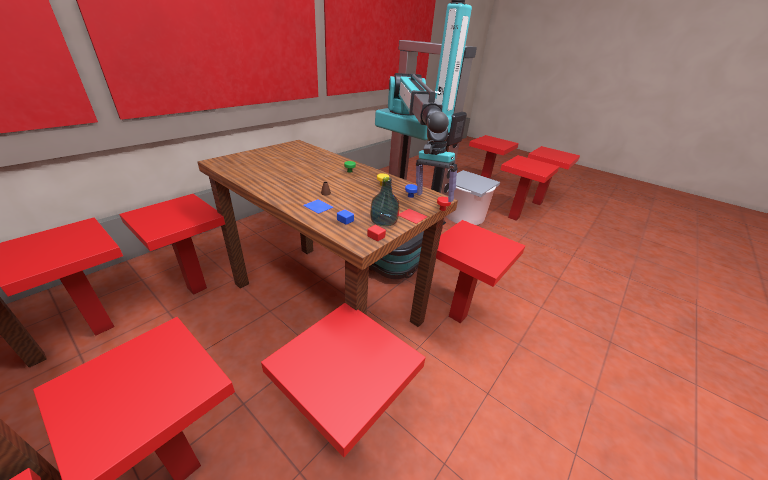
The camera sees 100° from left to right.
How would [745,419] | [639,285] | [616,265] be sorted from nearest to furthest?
[745,419] → [639,285] → [616,265]

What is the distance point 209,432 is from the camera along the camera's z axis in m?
1.26

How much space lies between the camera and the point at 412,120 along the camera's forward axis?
1622 millimetres

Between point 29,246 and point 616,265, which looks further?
point 616,265

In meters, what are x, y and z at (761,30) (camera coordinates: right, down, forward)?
(3.513, -1.949, 2.995)

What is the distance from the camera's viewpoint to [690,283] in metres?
2.28

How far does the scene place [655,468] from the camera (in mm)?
1258

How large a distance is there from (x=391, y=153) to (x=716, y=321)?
2.27 m

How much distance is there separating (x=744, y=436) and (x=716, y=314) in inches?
36.25

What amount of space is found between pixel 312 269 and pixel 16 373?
1401 mm

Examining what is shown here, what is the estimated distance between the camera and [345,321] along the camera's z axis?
112.6 centimetres

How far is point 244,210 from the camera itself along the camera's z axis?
2.60 metres

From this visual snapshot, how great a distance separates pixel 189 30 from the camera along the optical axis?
184.9 centimetres

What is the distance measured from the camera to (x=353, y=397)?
897mm

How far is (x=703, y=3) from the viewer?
315.4 cm

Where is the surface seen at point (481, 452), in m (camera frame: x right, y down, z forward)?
(0.383, 0.835, 1.264)

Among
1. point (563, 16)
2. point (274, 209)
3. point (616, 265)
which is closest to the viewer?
point (274, 209)

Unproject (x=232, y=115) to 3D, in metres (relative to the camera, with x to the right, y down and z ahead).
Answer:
(-1.053, -0.865, 2.236)

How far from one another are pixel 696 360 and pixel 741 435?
1.314ft

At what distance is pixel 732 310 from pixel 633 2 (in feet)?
10.95

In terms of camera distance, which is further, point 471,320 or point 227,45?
point 227,45

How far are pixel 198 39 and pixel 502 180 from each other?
308.8 cm
